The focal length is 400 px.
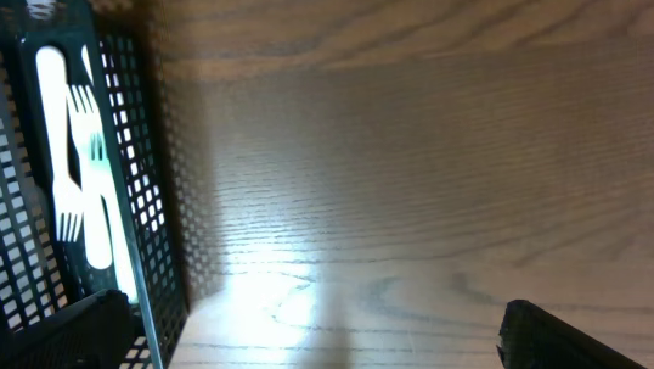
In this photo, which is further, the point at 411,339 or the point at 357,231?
the point at 411,339

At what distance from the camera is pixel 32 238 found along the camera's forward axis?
31.2 centimetres

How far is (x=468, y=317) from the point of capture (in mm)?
358

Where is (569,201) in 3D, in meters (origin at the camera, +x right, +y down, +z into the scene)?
(0.196, 0.014, 0.325)

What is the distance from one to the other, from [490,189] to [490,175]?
0.45 inches

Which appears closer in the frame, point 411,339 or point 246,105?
point 246,105

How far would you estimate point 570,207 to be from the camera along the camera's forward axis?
32.6 centimetres

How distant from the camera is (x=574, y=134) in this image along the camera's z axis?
0.310 m

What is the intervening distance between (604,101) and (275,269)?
29.5cm

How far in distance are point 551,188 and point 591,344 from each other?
283 millimetres

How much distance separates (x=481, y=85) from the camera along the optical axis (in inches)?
11.90

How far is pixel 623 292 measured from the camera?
346 millimetres

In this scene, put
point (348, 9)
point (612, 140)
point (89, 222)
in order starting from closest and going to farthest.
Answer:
point (348, 9) < point (612, 140) < point (89, 222)

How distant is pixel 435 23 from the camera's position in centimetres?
29.1

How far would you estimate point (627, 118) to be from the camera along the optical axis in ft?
1.002

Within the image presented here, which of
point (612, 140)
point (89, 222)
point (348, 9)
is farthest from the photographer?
point (89, 222)

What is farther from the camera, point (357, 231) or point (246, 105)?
point (357, 231)

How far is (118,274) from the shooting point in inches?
13.70

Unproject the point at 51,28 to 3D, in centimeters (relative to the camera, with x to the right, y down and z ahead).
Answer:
(-20.7, -11.7, 28.5)

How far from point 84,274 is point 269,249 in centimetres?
17.2

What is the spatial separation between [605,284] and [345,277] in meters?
0.222

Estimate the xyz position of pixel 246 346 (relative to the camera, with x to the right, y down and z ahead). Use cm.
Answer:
(-7.8, 15.5, 37.5)

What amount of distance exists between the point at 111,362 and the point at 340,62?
0.258 meters
